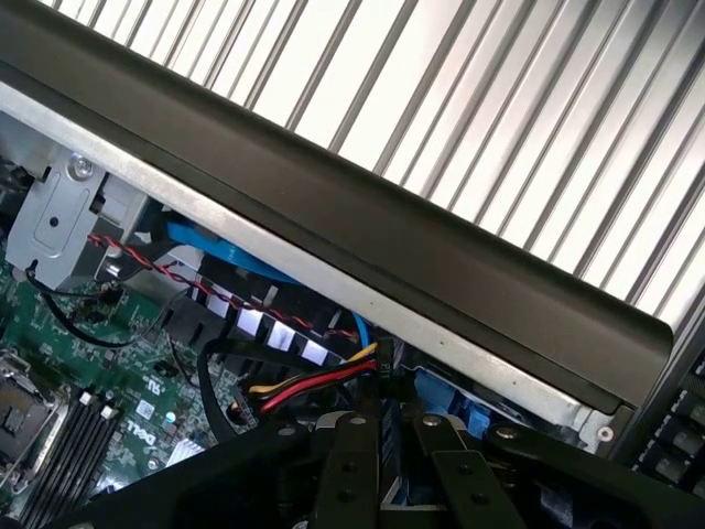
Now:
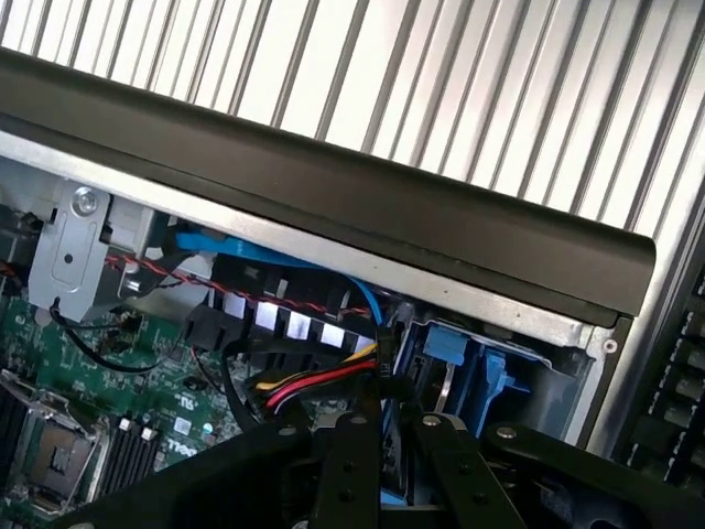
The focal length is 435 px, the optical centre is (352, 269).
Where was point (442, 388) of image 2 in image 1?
hidden
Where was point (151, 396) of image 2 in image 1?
[119, 373]
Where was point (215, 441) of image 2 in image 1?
[176, 431]
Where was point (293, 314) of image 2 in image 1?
[277, 324]
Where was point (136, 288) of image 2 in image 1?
[115, 273]
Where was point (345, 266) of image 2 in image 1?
[340, 295]
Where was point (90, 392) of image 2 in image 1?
[57, 358]
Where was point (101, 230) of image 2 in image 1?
[93, 199]
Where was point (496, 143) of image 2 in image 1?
[517, 179]
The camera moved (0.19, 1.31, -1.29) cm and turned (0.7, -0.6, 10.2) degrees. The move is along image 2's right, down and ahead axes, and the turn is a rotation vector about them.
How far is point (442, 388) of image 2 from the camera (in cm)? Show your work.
Same point in image 1: hidden, so can't triangulate
Depth ≈ 18.6 cm
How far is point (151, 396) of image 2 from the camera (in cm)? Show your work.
Same point in image 1: (119, 373)
Lens distortion: small
With the camera's turn undone = (119, 373) rotated by (-0.7, 0.6, -10.2) degrees = (146, 417)
Disparity in y = 417 − 396 = 21 px
Pixels from centre = 417 − 269 = 148 px
Depth = (focal length × move down − pixels from centre × move ahead) / disparity = (435 × 1.31 − 148 × (-1.29)) / 21 = (569.85 − (-190.92)) / 21 = 760.77 / 21 = 36.2 cm
